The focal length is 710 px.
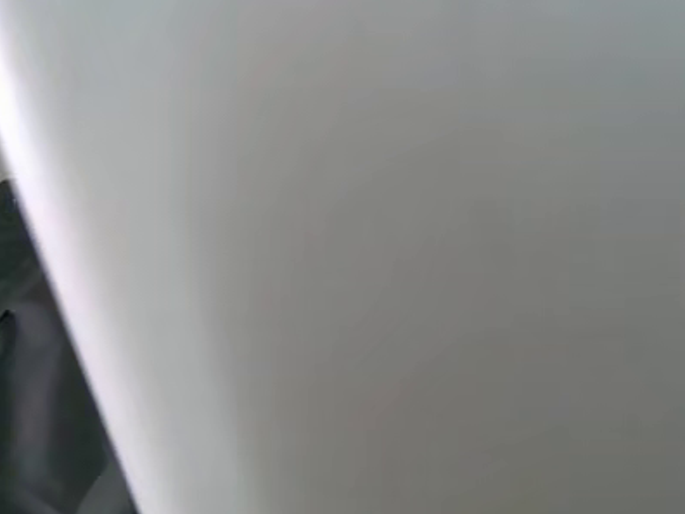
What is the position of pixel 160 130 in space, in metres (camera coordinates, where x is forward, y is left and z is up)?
(0.054, 0.014, 0.010)

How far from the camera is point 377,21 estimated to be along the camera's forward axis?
0.06 m

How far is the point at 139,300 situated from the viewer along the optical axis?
6.6 cm

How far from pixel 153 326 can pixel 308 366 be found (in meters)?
0.01

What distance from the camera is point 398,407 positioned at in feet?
0.23

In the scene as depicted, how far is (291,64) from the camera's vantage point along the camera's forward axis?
2.08 inches

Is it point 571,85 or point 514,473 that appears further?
point 514,473

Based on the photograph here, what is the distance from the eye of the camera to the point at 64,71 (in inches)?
2.57

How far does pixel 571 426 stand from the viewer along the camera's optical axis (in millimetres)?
66

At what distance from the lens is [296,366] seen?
0.06 meters

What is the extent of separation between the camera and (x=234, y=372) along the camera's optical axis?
63 millimetres

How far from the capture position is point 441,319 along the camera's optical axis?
0.06m

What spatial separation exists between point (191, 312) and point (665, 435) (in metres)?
0.04

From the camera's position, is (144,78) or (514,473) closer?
(144,78)

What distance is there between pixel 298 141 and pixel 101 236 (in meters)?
0.03

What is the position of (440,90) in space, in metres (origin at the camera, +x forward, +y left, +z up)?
(0.059, -0.008, 0.014)

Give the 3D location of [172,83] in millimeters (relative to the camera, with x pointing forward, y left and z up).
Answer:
(50, 12, 12)

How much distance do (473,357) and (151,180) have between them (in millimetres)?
33

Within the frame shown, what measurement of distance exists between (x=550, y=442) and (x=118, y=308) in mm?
44
